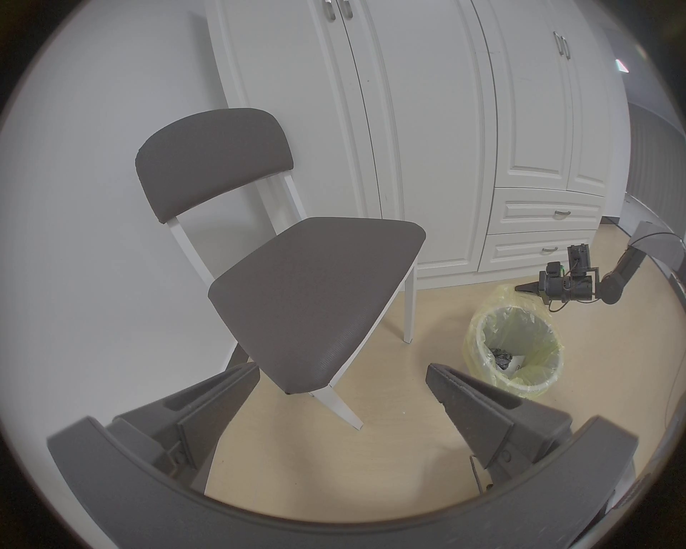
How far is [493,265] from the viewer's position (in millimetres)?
666

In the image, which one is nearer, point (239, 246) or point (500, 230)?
point (500, 230)

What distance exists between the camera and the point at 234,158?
13.88 inches

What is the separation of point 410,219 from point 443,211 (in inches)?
4.63

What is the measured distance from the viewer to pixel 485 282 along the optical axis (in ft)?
2.42

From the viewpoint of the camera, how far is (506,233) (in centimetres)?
56.5

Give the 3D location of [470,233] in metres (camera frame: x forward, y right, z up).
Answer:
(0.595, 0.477, 0.154)

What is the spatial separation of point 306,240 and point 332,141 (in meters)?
0.31

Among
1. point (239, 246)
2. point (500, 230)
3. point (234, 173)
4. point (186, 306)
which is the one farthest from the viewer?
point (239, 246)

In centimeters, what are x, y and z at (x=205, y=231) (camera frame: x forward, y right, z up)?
(57.1, -49.6, 15.7)

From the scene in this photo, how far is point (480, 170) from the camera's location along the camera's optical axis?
0.45 metres

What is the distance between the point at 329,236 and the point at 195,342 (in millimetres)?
543

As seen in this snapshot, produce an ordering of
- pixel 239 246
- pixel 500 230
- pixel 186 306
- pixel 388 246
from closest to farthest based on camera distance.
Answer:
pixel 388 246 < pixel 186 306 < pixel 500 230 < pixel 239 246

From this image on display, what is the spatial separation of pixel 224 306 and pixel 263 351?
0.15 meters

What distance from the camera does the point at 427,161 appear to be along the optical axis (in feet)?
1.53

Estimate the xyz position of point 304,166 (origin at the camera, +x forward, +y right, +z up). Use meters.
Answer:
(0.513, -0.117, 0.334)

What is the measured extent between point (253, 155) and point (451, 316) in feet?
2.78

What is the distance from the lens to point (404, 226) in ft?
1.25

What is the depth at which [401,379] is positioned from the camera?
52.8 cm

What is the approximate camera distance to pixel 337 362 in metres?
0.19

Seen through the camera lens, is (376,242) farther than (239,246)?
No

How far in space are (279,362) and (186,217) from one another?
605 mm

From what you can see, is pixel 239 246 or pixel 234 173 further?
pixel 239 246
